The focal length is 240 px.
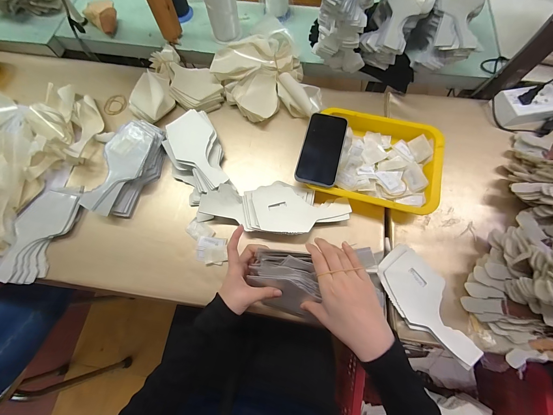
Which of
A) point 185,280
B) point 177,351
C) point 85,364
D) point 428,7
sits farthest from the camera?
point 85,364

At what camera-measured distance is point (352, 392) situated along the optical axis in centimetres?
52.6

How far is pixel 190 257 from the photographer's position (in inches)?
18.04

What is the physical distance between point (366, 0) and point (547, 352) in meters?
0.715

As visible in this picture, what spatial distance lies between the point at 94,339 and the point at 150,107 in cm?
102.3

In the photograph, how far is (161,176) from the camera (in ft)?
1.696

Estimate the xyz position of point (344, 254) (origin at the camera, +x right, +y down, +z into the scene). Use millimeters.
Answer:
(100, 69, 353)

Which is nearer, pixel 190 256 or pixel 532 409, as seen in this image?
pixel 190 256

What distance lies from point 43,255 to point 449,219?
0.779 meters

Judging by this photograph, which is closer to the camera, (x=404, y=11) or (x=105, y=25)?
(x=404, y=11)

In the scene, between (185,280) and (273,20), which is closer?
(185,280)

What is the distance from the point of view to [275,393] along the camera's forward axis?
1.563ft

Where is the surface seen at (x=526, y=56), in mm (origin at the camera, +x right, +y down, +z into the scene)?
(488, -296, 471)

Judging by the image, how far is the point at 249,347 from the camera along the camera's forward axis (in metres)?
0.503

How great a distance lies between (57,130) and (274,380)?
0.708 metres

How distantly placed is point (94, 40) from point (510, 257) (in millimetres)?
982

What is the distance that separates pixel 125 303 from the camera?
104.0cm

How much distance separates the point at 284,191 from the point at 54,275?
45.6cm

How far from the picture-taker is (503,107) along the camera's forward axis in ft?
1.722

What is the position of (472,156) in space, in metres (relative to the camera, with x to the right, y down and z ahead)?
(0.420, -0.109, 0.517)

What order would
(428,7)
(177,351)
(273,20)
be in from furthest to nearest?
(273,20) > (428,7) > (177,351)

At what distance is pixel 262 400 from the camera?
468 mm

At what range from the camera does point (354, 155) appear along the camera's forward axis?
46.2 centimetres
